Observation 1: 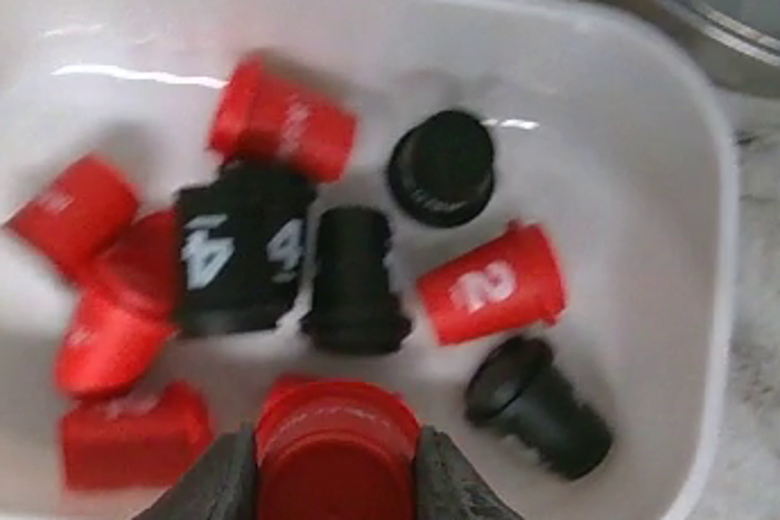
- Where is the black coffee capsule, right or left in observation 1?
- Right.
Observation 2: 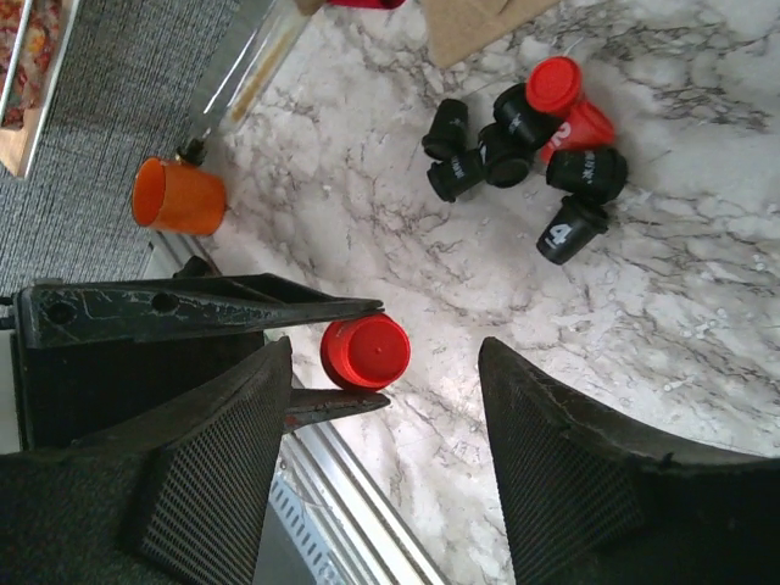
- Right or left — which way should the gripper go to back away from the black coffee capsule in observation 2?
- Left.
